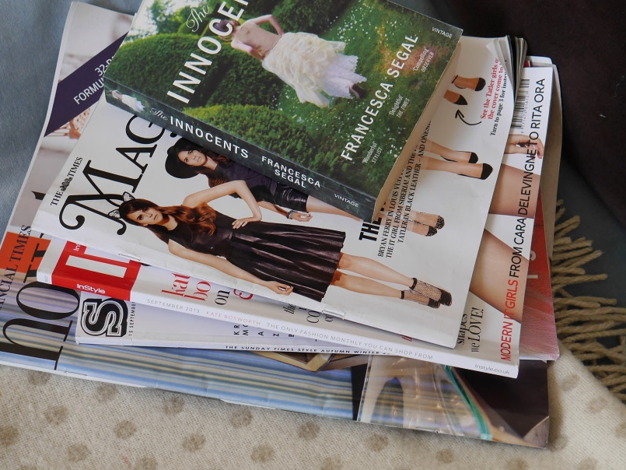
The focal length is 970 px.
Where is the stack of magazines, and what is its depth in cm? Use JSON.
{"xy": [287, 204], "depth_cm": 67.0}
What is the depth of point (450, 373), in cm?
66.2
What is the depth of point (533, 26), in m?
0.73
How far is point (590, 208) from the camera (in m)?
0.77
